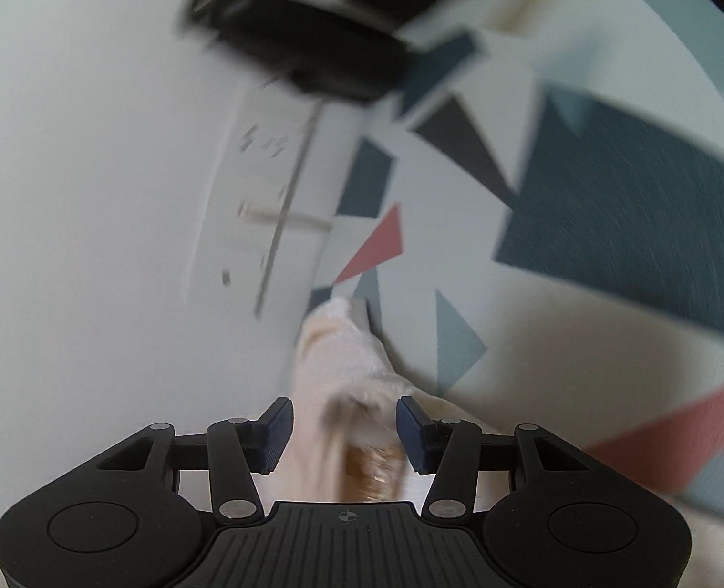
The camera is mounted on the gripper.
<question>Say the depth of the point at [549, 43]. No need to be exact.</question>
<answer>6 in</answer>
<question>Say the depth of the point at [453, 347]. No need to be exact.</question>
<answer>8 in</answer>
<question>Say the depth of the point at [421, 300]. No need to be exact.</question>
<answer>9 in</answer>
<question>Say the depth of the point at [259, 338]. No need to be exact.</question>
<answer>17 in</answer>
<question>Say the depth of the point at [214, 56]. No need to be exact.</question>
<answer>13 in</answer>
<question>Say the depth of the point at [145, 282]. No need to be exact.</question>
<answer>15 in</answer>
